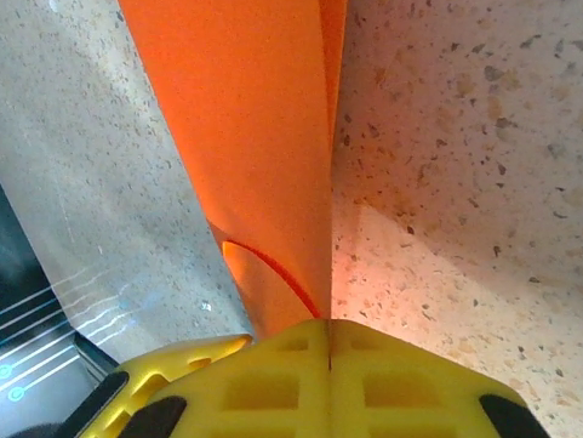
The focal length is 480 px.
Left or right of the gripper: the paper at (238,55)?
Left
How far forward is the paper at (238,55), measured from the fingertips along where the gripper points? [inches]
1.8 inches
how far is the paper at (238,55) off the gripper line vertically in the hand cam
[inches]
1.8 inches up
